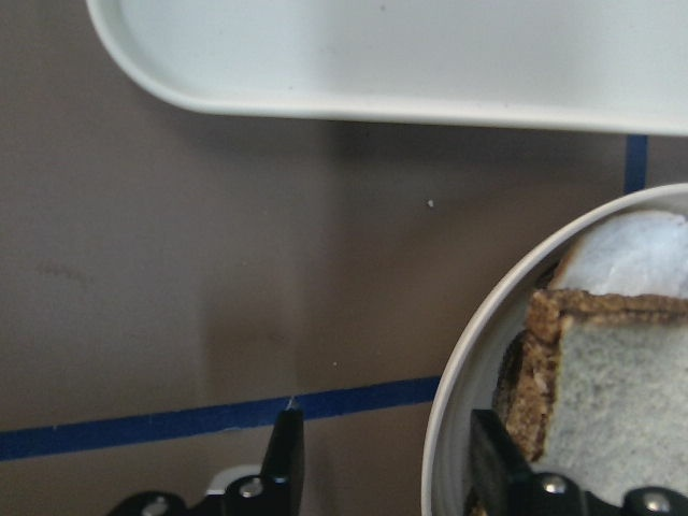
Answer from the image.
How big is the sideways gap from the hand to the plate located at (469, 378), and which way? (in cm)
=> right: 2.9 cm
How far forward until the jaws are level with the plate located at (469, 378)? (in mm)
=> 13 mm
